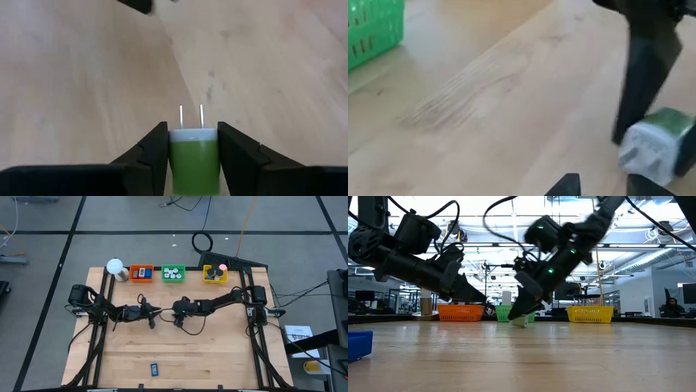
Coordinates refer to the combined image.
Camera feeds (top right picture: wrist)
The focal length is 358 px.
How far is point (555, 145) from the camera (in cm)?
21.1
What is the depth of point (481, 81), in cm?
25.9
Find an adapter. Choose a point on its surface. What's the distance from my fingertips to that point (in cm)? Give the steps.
Where the fingertips would meet: at (602, 186), depth ≈ 11.0 cm
Adapter: at (655, 143), depth ≈ 16.8 cm
Ahead = object depth - fingertip depth = 16.8 - 11.0 = 5.8 cm
Right of the fingertips ≈ 3.1 cm
Down from the fingertips ≈ -1.0 cm
Distance = sqrt(ahead^2 + right^2 + down^2) = sqrt(5.8^2 + 3.1^2 + (-1.0)^2) = 6.7 cm
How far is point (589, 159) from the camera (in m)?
0.204
